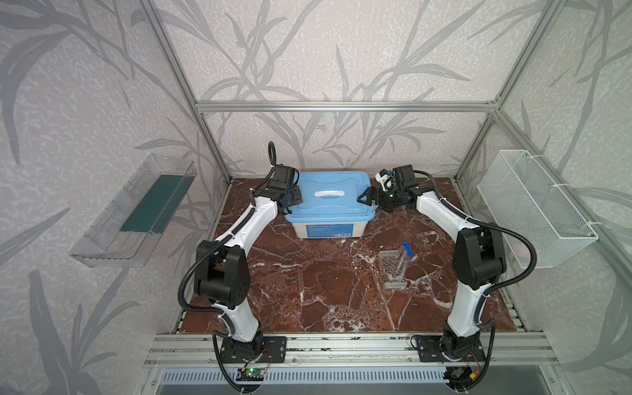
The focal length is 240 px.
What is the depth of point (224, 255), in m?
0.510
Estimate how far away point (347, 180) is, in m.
0.981
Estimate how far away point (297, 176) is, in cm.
76.2
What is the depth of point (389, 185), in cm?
86.8
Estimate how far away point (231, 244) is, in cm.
49.0
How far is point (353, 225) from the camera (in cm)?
92.9
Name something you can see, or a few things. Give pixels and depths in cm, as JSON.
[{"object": "test tube blue cap", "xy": [407, 248], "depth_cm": 80.4}, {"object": "clear plastic test tube rack", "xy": [394, 265], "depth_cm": 91.1}]
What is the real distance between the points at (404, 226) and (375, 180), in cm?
28.4
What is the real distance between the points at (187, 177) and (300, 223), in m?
0.394
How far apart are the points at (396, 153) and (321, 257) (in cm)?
61.9
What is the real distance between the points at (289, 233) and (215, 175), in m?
0.490
